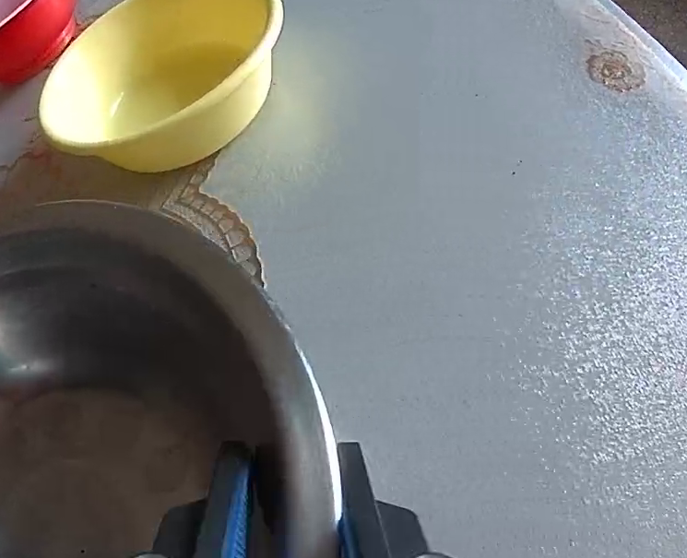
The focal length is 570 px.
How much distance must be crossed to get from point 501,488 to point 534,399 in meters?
0.027

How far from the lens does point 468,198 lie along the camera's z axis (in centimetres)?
19.2

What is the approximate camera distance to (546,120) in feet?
0.662

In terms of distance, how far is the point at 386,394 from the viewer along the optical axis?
0.165m

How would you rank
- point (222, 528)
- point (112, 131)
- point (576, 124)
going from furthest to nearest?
point (112, 131), point (576, 124), point (222, 528)

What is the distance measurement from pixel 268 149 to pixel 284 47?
6.6cm

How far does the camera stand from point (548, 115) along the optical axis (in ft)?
0.665

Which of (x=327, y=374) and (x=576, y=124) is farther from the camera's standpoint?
(x=576, y=124)

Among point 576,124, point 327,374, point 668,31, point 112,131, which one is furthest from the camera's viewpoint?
point 668,31

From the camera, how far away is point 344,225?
197 millimetres

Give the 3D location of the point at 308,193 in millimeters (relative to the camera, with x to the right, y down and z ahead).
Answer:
(-13, -32, 208)

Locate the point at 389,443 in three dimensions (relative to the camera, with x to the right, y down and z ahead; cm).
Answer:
(1.4, 4.7, 15.8)

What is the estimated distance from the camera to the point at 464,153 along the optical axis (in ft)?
0.662

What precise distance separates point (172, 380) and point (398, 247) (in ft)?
0.283

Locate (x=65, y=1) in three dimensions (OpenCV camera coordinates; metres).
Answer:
(-0.167, -0.176, 0.291)

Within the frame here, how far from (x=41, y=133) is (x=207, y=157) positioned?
0.396 feet

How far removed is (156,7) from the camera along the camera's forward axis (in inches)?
9.61

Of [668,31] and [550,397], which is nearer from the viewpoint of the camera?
[550,397]

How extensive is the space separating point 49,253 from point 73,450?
0.199 feet

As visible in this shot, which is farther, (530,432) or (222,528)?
(530,432)

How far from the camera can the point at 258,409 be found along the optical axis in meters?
0.107

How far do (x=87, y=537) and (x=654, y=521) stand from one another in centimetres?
16.2

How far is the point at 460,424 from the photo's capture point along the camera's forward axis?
156 millimetres
